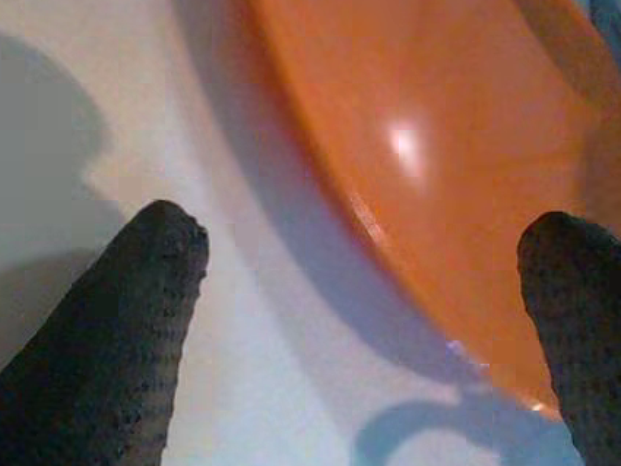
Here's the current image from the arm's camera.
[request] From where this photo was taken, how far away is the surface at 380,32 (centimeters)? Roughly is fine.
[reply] Roughly 19 centimeters.
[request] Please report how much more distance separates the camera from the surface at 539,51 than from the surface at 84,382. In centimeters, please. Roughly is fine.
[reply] Roughly 19 centimeters.
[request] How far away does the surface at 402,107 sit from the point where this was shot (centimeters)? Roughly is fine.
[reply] It's roughly 19 centimeters from the lens.
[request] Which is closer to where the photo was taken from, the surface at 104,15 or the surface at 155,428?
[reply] The nearer one is the surface at 155,428.
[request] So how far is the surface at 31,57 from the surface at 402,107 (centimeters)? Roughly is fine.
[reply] Straight line: 11 centimeters.
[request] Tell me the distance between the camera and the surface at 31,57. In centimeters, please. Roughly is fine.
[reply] The camera is 11 centimeters from the surface at 31,57.
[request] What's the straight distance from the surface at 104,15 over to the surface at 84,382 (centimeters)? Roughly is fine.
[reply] roughly 9 centimeters
